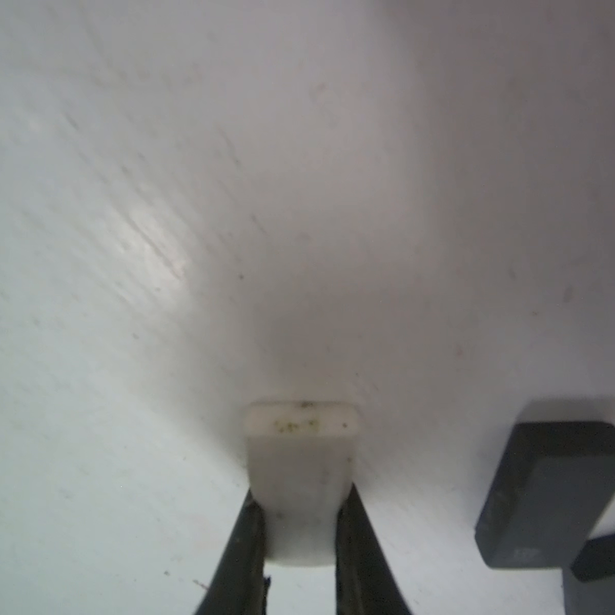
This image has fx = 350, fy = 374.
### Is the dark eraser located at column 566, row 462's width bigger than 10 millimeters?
Yes.

